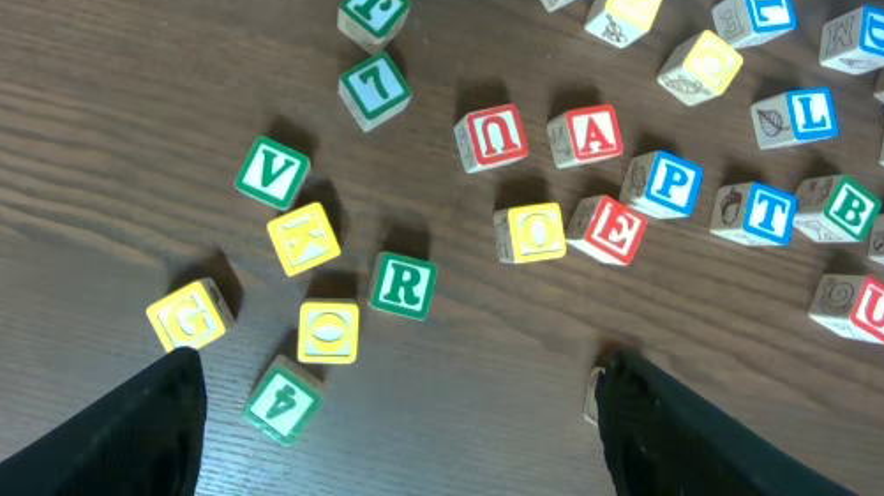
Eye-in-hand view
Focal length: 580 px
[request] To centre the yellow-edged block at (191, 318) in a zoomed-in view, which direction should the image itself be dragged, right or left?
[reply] right
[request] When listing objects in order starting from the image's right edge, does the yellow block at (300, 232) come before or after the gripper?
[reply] after
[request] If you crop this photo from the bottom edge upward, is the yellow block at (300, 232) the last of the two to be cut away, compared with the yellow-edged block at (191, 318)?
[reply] yes
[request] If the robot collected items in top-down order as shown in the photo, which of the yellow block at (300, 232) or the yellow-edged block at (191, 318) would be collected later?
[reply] the yellow-edged block
